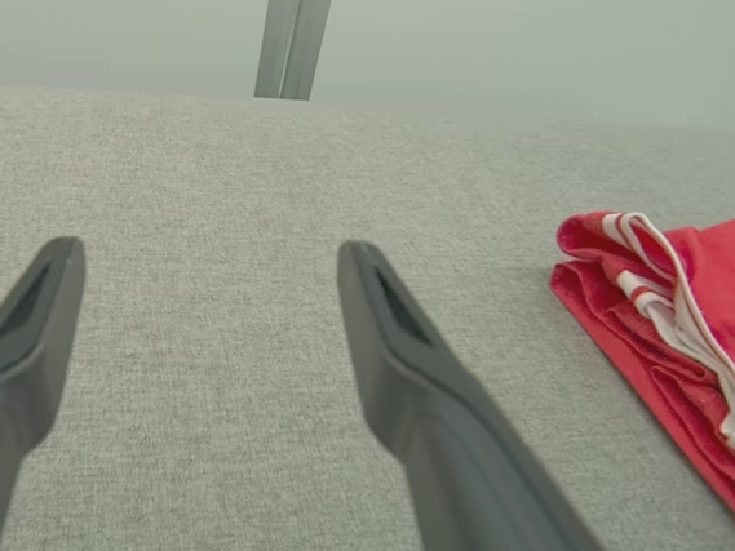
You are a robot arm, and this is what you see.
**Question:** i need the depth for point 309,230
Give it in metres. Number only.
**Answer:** 0.334

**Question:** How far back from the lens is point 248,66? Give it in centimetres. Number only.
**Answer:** 77.8

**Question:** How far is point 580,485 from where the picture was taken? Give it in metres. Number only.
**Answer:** 0.261

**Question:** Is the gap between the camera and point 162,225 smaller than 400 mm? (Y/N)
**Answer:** Y

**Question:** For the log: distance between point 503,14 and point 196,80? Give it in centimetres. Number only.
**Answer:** 40.0

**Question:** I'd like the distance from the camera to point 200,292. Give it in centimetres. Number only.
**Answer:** 27.6

